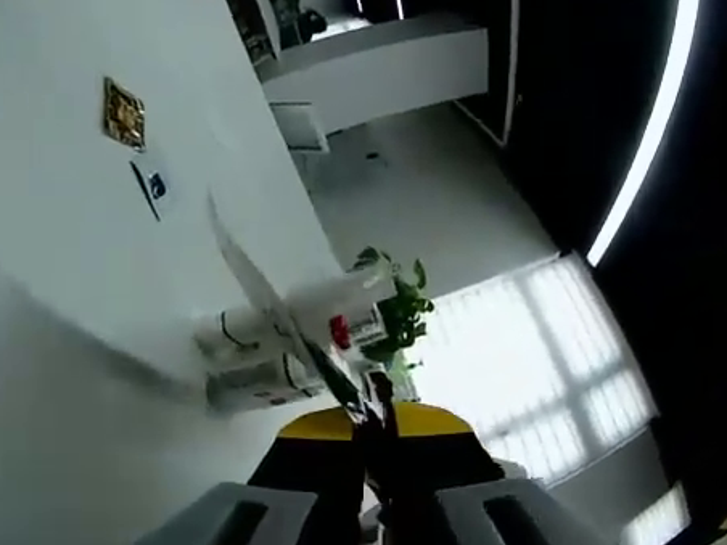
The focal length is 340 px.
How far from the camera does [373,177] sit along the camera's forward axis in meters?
3.42

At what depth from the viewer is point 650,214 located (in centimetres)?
183.4

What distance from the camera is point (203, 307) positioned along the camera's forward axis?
318mm

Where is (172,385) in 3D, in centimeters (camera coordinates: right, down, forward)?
(-14.9, 9.1, 22.7)

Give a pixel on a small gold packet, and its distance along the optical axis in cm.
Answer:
(123, 113), 22.9 cm

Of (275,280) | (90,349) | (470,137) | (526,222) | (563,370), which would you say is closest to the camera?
(90,349)

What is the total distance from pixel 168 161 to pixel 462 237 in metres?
2.90

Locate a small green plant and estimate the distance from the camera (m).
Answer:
(404, 312), 1.099 m

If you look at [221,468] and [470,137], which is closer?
[221,468]

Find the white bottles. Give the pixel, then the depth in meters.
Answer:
[258, 330], 0.292 meters

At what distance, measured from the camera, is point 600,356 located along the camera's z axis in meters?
2.23

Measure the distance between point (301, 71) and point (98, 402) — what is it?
9.503 ft

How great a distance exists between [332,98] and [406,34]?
91.4 cm

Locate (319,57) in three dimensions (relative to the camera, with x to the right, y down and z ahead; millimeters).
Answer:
(-392, -1831, 2469)

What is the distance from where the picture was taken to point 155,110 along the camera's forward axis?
0.29 metres

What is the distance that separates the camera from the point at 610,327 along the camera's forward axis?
7.564 feet

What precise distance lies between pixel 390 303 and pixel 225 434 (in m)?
0.82

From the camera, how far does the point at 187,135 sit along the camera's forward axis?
1.221ft

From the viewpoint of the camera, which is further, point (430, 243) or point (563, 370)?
point (430, 243)

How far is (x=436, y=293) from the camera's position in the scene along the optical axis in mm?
2773
